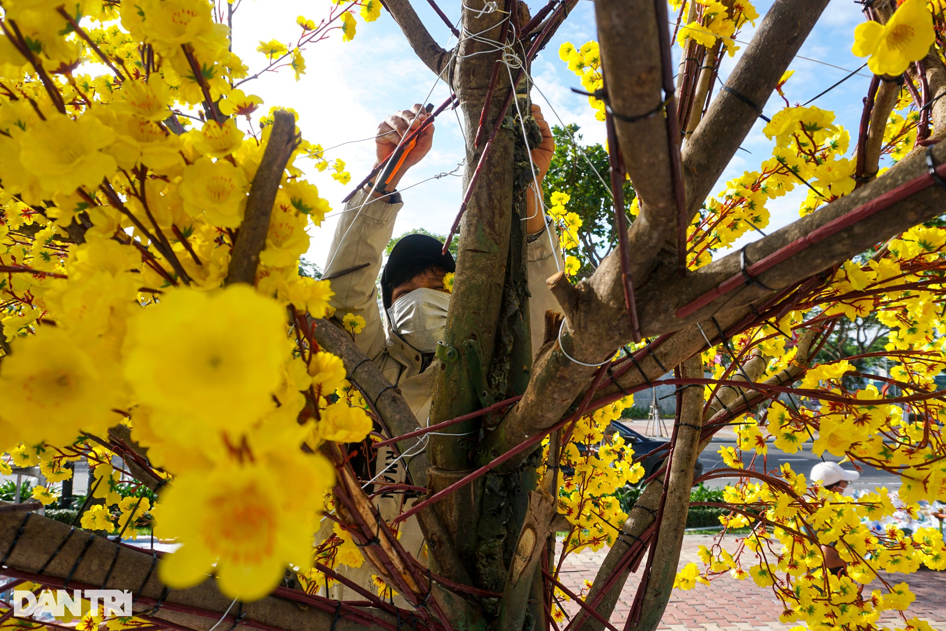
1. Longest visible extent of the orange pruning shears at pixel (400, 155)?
About 18 cm.
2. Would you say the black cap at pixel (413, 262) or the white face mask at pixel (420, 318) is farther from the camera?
The black cap.
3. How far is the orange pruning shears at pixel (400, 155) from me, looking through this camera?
About 120 cm.
